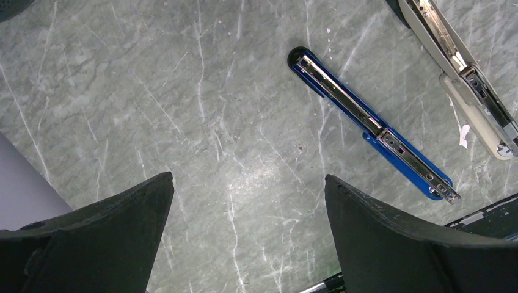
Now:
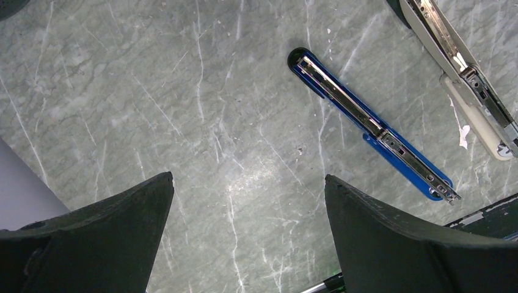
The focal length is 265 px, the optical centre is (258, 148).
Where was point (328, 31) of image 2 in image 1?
[328, 30]
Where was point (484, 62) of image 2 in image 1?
[484, 62]
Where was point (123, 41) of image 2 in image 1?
[125, 41]
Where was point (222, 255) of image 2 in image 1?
[222, 254]
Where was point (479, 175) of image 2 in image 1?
[479, 175]
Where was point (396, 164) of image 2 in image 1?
[395, 163]
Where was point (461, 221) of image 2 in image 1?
[461, 221]
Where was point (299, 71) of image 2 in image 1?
[298, 70]
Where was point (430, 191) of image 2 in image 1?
[430, 190]
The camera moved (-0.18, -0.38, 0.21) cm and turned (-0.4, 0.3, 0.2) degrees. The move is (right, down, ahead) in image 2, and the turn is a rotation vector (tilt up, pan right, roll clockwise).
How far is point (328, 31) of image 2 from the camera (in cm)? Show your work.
Same point in image 1: (328, 30)
Lens distortion: small
Corrected for the turn = (328, 30) rotated by (0.4, -0.3, -0.2) degrees = (326, 28)
Shift in y = 28 − 31 = -3 px, too small to triangulate
Depth by eye ≈ 29.3 cm
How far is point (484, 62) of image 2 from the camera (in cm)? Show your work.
Same point in image 1: (484, 62)
Lens distortion: small
Corrected for the turn = (484, 62) rotated by (0.4, -0.3, -0.2) degrees = (482, 60)
Shift in x = 482 − 484 = -2 px, too small to triangulate
Depth by eye ≈ 30.9 cm
